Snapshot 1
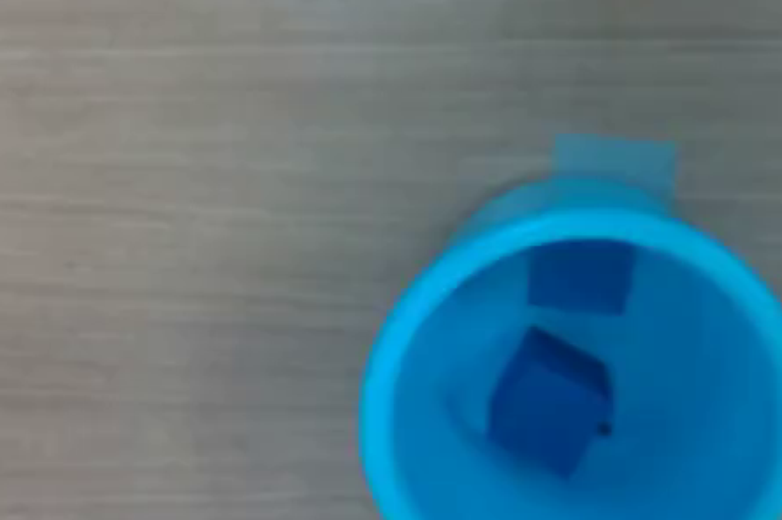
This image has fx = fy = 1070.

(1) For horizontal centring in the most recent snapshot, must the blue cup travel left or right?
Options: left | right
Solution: left
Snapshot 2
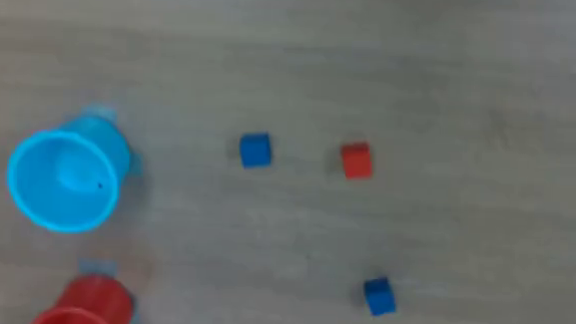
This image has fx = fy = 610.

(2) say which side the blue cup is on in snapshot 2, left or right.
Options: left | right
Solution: left
